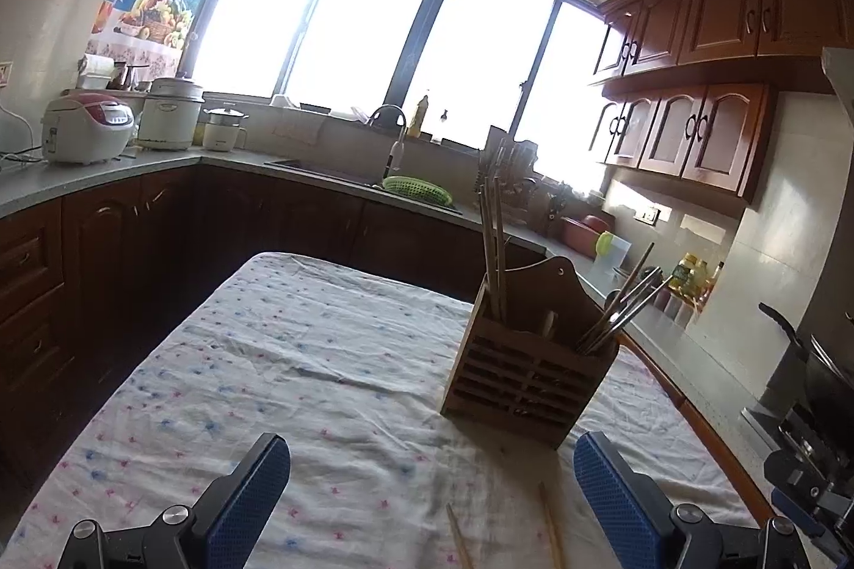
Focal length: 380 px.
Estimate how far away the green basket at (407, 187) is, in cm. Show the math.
Real size ~ 28.8 cm
Edges: (383, 180), (452, 199)
Apparent size = sqrt((452 - 383)**2 + (199 - 180)**2) = 72 px
Depth = focal length * real size / apparent size = 380 * 28.8 / 72 = 152.0 cm
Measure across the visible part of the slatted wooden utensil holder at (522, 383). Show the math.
Real size ~ 19.1 cm
Edges: (510, 431), (569, 261)
Apparent size = sqrt((569 - 510)**2 + (431 - 261)**2) = 180 px
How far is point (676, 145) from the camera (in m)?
1.048
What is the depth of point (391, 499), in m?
0.266
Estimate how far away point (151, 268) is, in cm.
106.3
